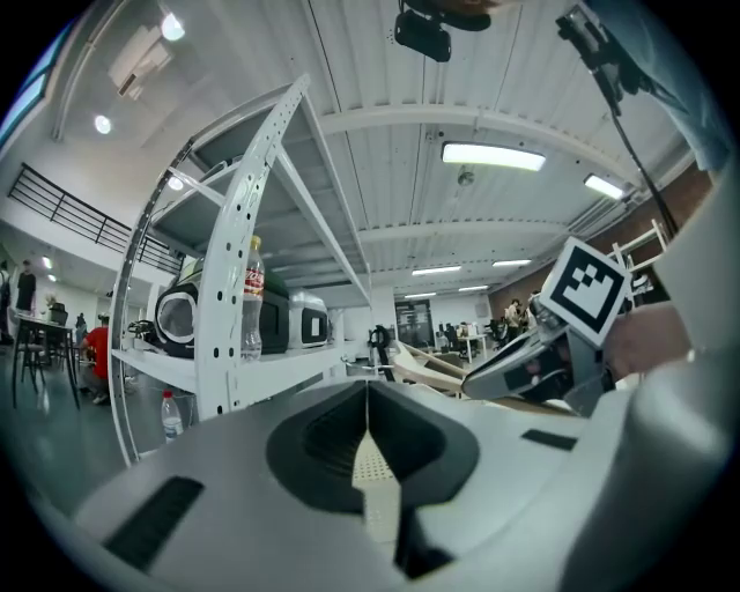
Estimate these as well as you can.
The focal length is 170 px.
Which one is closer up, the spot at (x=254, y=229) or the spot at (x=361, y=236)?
the spot at (x=254, y=229)

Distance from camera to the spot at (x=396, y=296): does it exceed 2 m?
yes

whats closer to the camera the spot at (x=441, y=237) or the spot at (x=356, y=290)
the spot at (x=356, y=290)

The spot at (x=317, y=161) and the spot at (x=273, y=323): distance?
approx. 0.73 m

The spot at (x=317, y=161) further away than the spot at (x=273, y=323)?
yes

